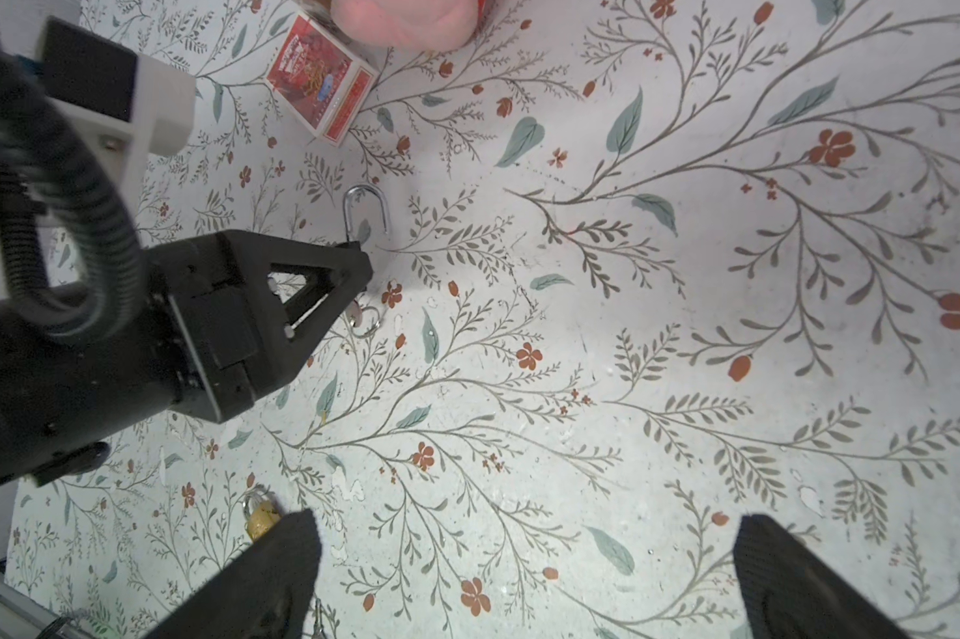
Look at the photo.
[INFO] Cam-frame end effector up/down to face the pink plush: Up.
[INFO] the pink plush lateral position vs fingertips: Left by 5.6 cm.
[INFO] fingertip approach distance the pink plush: 18.9 cm.
